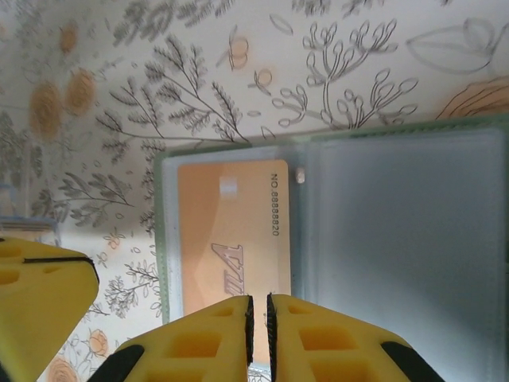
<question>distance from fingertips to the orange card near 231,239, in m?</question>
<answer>0.045 meters.</answer>
